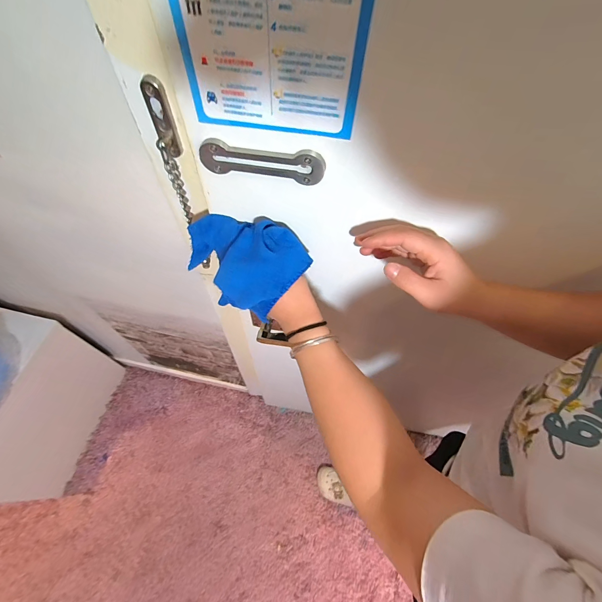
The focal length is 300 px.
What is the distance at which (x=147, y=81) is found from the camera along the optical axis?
28.2 cm

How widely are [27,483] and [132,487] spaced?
325 mm

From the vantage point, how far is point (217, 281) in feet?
1.133

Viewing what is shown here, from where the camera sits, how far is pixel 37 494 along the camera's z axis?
105.4cm

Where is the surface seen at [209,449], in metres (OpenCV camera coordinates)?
(-0.365, 0.598, 1.207)

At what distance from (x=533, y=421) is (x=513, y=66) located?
41.5 centimetres

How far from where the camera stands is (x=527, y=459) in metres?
0.234

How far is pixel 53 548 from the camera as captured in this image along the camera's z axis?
3.394 feet

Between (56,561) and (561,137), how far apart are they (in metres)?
1.742

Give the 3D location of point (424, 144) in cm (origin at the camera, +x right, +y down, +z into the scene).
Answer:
(20.6, -26.1, 50.1)

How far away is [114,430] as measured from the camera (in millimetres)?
1221

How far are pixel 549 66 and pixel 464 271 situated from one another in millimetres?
290

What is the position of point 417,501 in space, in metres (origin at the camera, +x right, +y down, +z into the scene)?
(0.095, 0.163, 0.246)

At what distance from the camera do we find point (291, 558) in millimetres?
1047

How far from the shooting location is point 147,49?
0.263 metres

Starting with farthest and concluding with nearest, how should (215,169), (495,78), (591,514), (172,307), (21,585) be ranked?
(21,585) → (172,307) → (495,78) → (215,169) → (591,514)

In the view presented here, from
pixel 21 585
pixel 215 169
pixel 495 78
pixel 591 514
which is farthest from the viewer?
pixel 21 585

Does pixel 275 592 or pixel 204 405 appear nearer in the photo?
pixel 275 592

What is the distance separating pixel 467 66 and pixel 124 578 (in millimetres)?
1593

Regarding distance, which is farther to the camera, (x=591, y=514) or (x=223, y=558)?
(x=223, y=558)

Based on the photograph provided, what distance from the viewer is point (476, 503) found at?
245 mm
